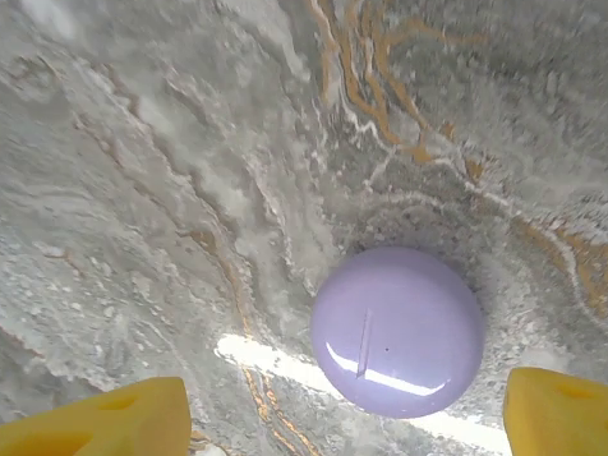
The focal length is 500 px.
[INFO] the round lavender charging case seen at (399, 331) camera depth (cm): 13
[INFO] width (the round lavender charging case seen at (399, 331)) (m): 0.05
